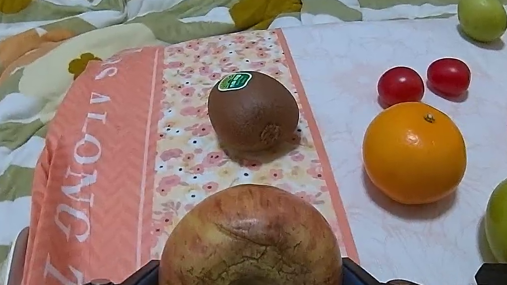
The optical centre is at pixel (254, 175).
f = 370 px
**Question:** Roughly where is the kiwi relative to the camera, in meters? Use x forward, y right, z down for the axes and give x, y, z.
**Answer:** 0.211, 0.001, -0.040

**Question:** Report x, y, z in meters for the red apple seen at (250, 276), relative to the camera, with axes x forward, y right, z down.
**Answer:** 0.118, 0.000, 0.030

